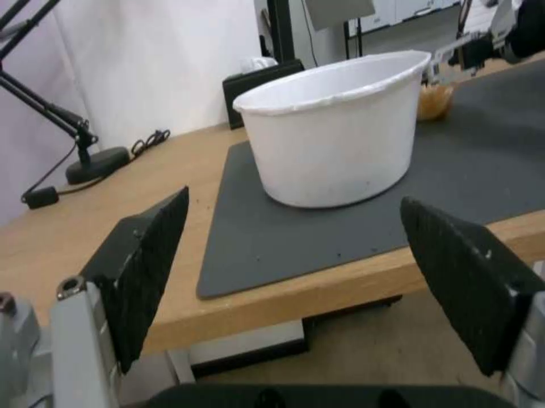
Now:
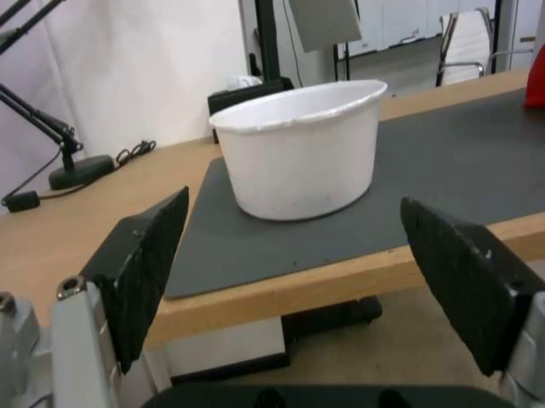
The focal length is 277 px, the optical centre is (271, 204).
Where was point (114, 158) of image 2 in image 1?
[129, 149]
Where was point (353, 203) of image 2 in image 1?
[392, 186]
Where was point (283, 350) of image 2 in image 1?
[301, 336]
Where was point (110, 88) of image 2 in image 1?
[122, 78]
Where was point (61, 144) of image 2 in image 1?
[76, 137]
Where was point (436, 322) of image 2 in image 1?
hidden
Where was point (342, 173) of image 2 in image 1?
[383, 154]
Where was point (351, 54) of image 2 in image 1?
[363, 30]
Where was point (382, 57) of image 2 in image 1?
[396, 31]
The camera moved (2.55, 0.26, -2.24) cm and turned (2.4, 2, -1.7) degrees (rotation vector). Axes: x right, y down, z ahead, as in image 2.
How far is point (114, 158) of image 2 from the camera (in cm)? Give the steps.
In image 1: (129, 149)
Lens distortion: small, but non-square pixels can throw off triangulation
Depth by eye ≈ 86.9 cm
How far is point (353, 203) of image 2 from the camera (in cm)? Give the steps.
In image 1: (392, 186)
Lens distortion: small
With the camera's turn undone = (392, 186) rotated by (-2.4, -2, 1.7) degrees = (381, 201)
Parallax in x = 381 − 353 = 28 px
Pixels from centre = 381 − 271 = 110 px
Depth = (focal length × move right − pixels from centre × move ahead) / parallax = (277 × 2.55 − 110 × (-2.24)) / 28 = (706.35 − (-246.4)) / 28 = 952.75 / 28 = 34.0 cm
